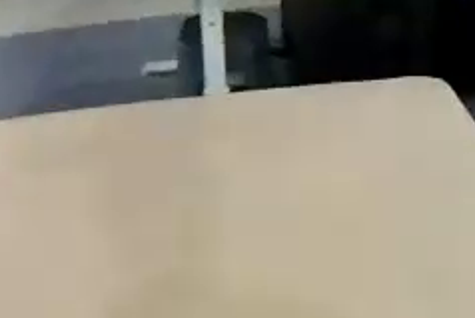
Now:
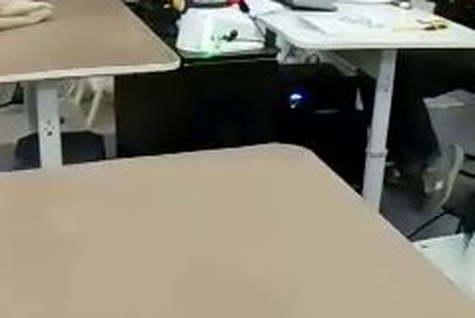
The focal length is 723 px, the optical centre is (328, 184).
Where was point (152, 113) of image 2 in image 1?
[315, 0]
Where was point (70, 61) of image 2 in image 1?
out of view
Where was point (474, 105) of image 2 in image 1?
out of view
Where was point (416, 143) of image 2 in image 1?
out of view
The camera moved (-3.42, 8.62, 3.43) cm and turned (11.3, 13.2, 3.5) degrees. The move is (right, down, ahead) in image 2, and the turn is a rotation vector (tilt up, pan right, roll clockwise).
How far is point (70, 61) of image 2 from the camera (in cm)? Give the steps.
Same point in image 1: out of view, so can't triangulate
Estimated depth ≈ 153.9 cm
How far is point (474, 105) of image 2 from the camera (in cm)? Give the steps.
Same point in image 1: out of view, so can't triangulate
Estimated depth ≈ 273.5 cm
